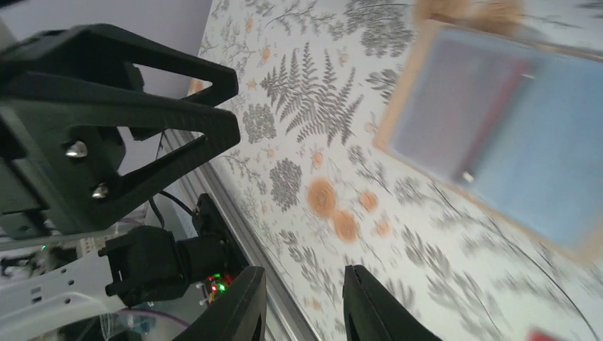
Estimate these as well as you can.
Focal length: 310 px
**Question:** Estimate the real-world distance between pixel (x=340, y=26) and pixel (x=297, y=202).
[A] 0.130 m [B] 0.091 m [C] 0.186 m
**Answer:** C

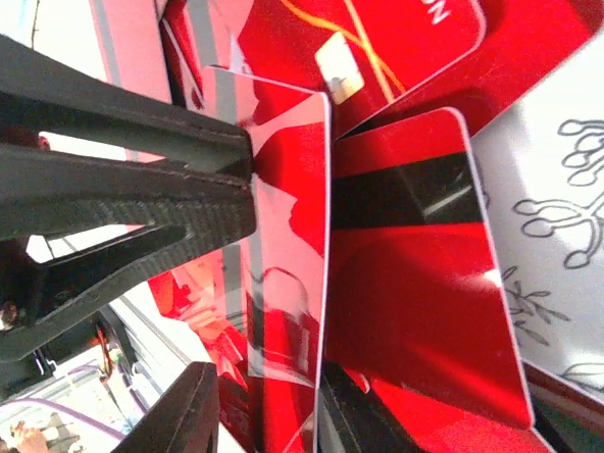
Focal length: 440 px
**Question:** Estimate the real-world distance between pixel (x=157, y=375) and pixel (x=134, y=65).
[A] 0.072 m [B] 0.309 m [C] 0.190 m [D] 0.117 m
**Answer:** B

